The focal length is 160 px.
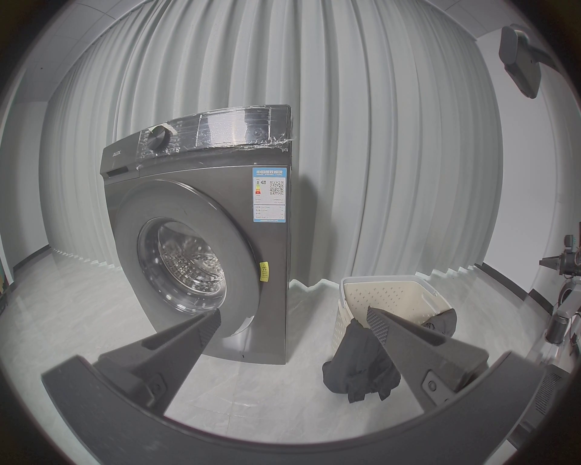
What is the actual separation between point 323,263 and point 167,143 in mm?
957

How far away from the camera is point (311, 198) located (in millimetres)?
834

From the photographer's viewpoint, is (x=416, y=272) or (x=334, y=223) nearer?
(x=334, y=223)

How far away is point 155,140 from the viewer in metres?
0.248

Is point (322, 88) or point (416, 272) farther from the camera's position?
point (416, 272)

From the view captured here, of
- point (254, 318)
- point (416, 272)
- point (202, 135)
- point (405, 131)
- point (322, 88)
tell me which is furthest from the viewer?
point (416, 272)

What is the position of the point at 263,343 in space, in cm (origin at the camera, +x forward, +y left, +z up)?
(45.3, 8.7, -36.8)

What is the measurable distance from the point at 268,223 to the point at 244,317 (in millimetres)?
242

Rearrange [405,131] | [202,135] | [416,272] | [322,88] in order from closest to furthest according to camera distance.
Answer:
[202,135]
[322,88]
[405,131]
[416,272]

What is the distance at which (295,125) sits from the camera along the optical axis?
732mm

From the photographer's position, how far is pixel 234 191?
30.1 cm

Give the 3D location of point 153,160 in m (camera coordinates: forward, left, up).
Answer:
(0.271, 0.311, 0.164)

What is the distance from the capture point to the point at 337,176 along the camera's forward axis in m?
0.859

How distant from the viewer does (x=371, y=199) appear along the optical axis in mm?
875

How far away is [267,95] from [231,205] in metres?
0.768

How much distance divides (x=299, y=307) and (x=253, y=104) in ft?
3.721

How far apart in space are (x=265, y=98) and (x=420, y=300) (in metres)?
1.213

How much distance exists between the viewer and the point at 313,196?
82.6 centimetres

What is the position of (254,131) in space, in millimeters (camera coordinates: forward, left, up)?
(259, 65, 186)

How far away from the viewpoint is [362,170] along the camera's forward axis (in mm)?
766

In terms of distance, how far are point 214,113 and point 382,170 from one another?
0.876 m

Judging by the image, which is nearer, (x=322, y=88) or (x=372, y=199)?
(x=322, y=88)

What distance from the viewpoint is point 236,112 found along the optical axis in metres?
0.253
